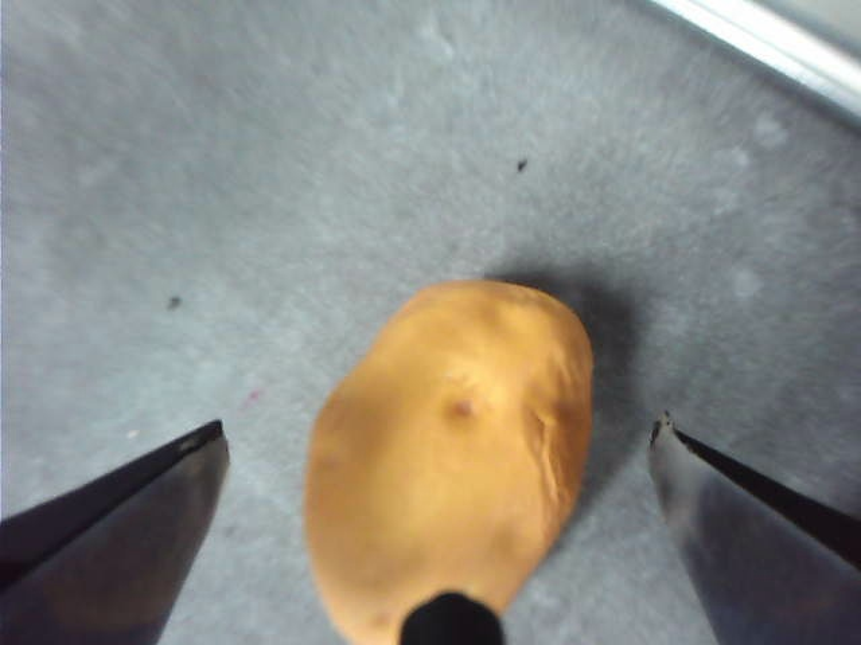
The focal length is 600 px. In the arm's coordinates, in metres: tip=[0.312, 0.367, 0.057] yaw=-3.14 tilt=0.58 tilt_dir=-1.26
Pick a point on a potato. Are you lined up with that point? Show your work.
Potato: at (451, 450)
Where the gripper would land: (440, 437)
Offset right in the picture: about 0.004 m
Offset up in the picture: about -0.003 m
Picture right, in the arm's axes = (cos(yaw), sin(yaw)) = (cos(-3.14), sin(-3.14)) = (-1.000, -0.002)
Picture up, in the arm's axes = (-sin(yaw), cos(yaw)) = (0.002, -1.000)
Move = offset right * picture right + offset up * picture up = 0.004 * (-1.000, -0.002) + (-0.003) * (0.002, -1.000) = (-0.004, 0.003) m
Goal = tip + move = (0.312, 0.367) + (-0.004, 0.003) = (0.308, 0.370) m
Distance to move = sqrt((-0.004)^2 + 0.003^2) = 0.005 m
Lined up (within 0.02 m)? 0.005 < 0.02, so yes
